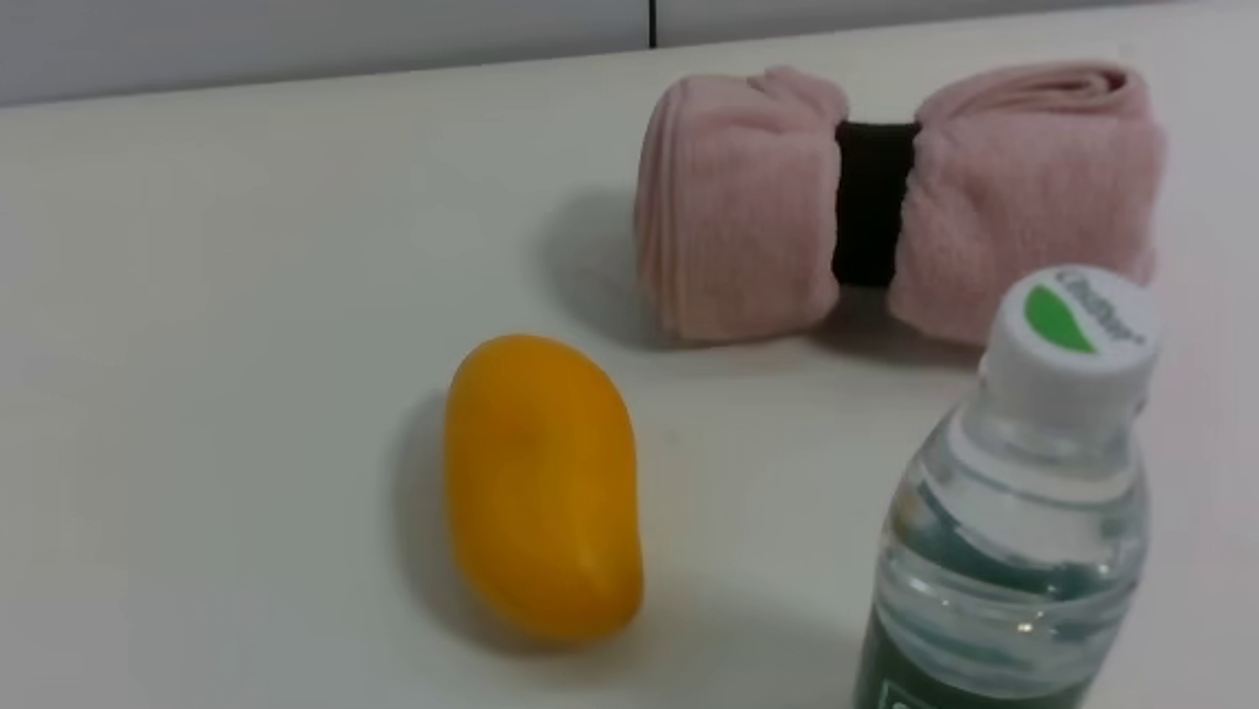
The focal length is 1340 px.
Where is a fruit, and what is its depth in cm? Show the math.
Location: (540, 442)
Opposite edges: (447, 495), (635, 483)
Size in pixels = √((635 − 447)² + (495 − 483)²) = 188 px
Physical size ≈ 6.5 cm
Distance from the camera = focal length × physical size / size in pixels = 1340 × 6.5 / 188 = 46.3 cm
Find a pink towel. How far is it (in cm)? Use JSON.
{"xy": [1041, 160], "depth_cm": 46.6}
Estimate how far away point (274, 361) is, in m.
0.569
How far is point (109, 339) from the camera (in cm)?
58.6
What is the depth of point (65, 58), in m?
0.689
